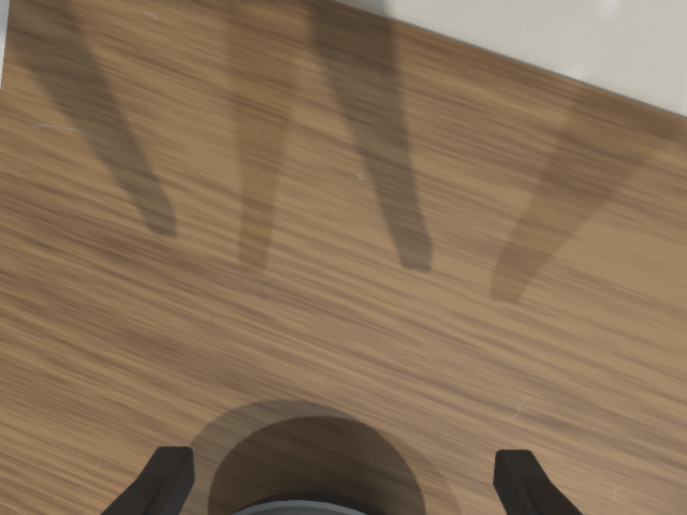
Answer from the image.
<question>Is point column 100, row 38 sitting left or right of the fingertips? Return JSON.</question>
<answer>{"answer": "left"}</answer>
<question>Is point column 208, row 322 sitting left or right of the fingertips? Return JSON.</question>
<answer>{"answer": "left"}</answer>
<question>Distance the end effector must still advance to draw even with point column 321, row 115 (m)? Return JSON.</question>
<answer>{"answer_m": 0.068}</answer>
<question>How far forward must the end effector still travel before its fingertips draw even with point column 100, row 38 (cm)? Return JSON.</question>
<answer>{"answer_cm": 7.9}</answer>
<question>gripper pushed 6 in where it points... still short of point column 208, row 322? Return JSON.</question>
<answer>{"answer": false}</answer>
